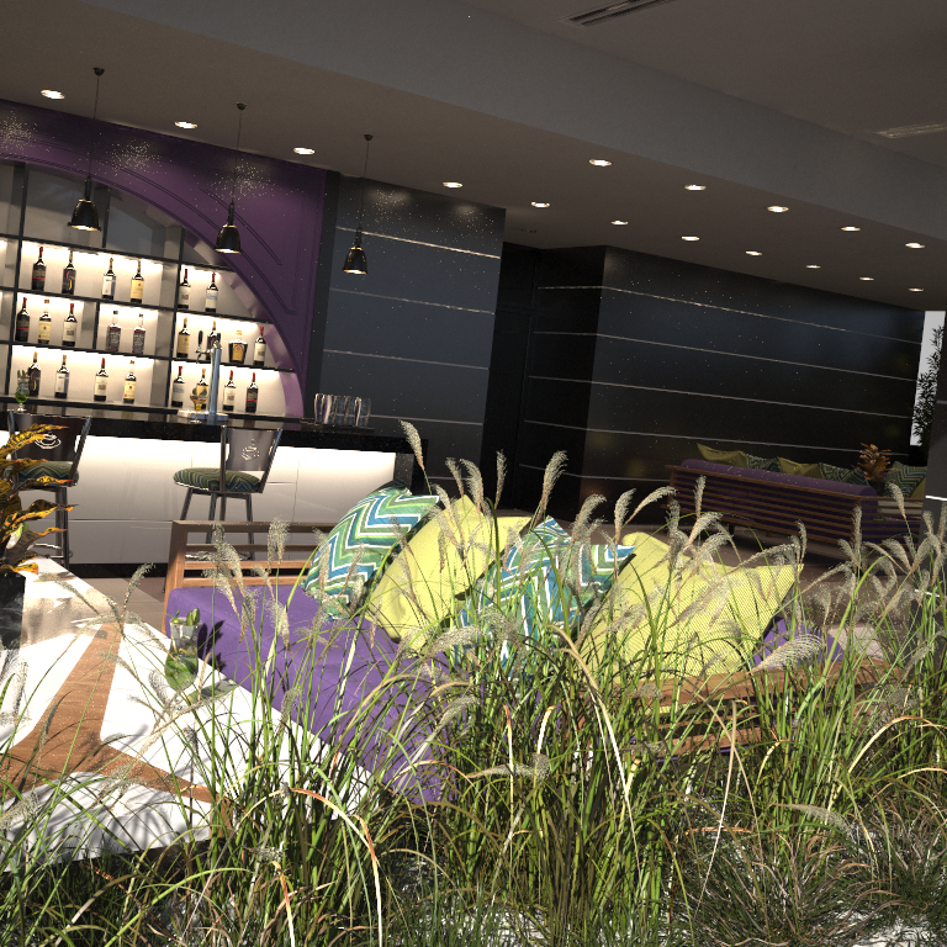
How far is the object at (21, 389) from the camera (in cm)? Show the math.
Endpoints: (25, 370), (18, 412)
Physical size ≈ 22.3 cm
Apparent size = √((25 - 18)² + (412 - 370)²) = 43 px
Focal length ≈ 1090 px
Depth = focal length · physical size / apparent size = 1090 · 22.3 / 43 = 565.3 cm
